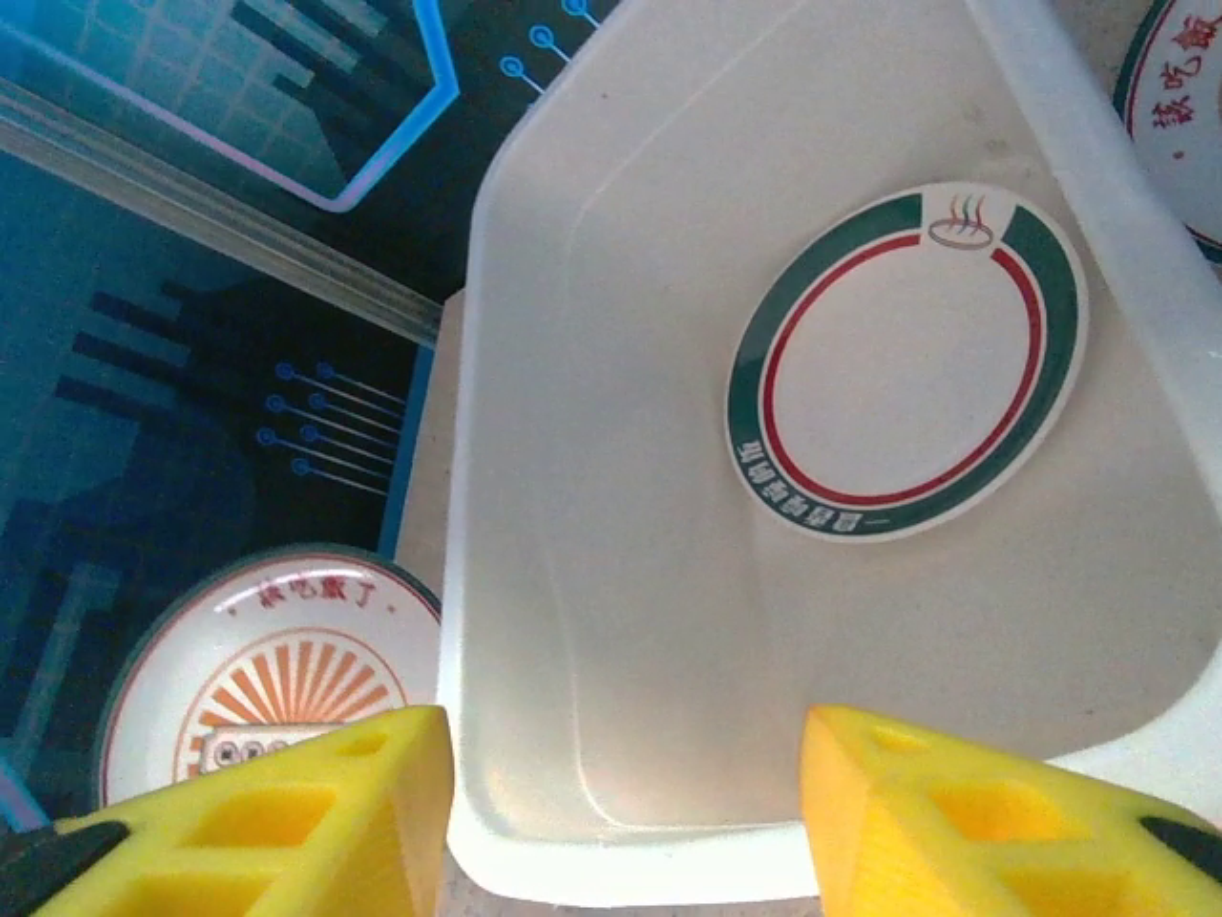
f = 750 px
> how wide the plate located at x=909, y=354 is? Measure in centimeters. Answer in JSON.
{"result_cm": 17.8}
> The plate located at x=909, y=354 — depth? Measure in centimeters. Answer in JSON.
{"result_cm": 35.3}
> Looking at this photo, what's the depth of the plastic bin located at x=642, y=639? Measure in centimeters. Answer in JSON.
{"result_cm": 31.7}
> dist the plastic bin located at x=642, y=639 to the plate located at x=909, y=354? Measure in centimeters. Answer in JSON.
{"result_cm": 18.3}
